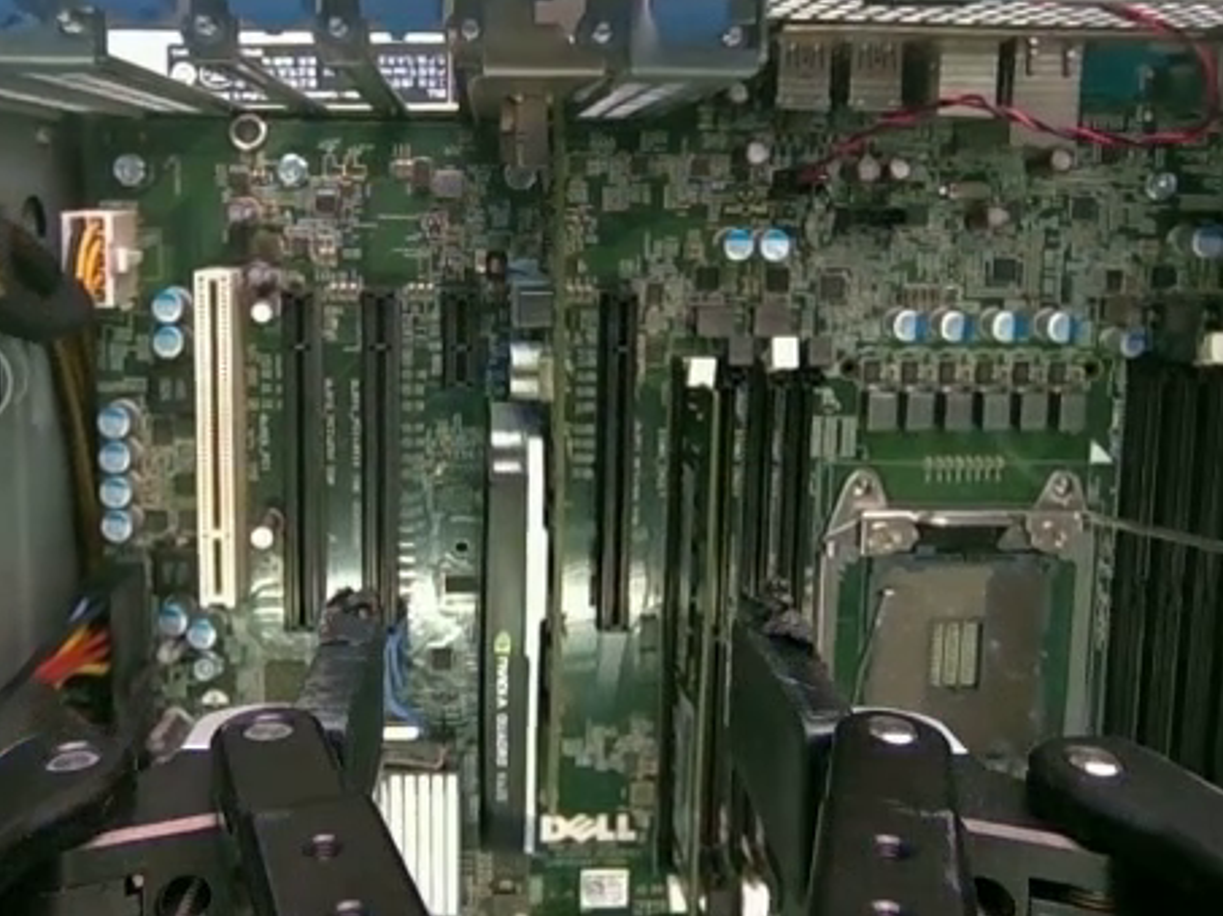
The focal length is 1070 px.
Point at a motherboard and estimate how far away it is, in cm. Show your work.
Pixel: (711, 360)
Opposite edges: (104, 524), (1125, 449)
Span in pixels = sqrt((1125 - 104)**2 + (524 - 449)**2) = 1024 px
Real span ~ 27.2 cm
Depth = focal length * real span / span in pixels = 1070 * 27.2 / 1024 = 28.4 cm
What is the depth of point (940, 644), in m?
0.289
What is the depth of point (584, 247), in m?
0.278
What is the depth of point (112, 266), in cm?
25.3
